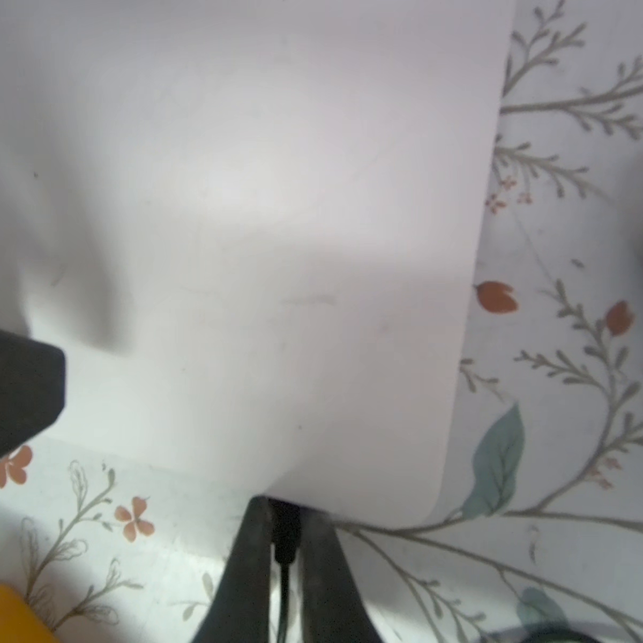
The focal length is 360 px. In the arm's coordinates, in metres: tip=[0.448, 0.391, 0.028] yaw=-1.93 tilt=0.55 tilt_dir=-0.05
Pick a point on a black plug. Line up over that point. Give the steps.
Black plug: at (285, 531)
Where the gripper would land: (290, 516)
Error right in the image: about -0.002 m
Error up in the image: about -0.004 m
Image right, in the arm's axes = (cos(yaw), sin(yaw)) = (cos(-1.93), sin(-1.93)) = (-0.352, -0.936)
Image up, in the arm's axes = (-sin(yaw), cos(yaw)) = (0.936, -0.352)
Move = error right * image right + error up * image up = -0.002 * (-0.352, -0.936) + (-0.004) * (0.936, -0.352) = (-0.003, 0.003) m
New position = tip + move = (0.448, 0.391) + (-0.003, 0.003) = (0.445, 0.394) m
Length of the move = sqrt((-0.003)^2 + 0.003^2) = 0.004 m
Lined up before the move (within 0.02 m)? 0.004 < 0.02, so yes
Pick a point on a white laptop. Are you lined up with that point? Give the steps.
White laptop: at (221, 196)
Where the gripper would land: (290, 516)
Error right in the image: about -0.014 m
Error up in the image: about 0.076 m
Image right, in the arm's axes = (cos(yaw), sin(yaw)) = (cos(-1.93), sin(-1.93)) = (-0.352, -0.936)
Image up, in the arm's axes = (-sin(yaw), cos(yaw)) = (0.936, -0.352)
Move = error right * image right + error up * image up = -0.014 * (-0.352, -0.936) + 0.076 * (0.936, -0.352) = (0.076, -0.014) m
New position = tip + move = (0.448, 0.391) + (0.076, -0.014) = (0.524, 0.377) m
Length of the move = sqrt(0.076^2 + (-0.014)^2) = 0.077 m
Lined up (within 0.02 m)? 0.077 >= 0.02, so no
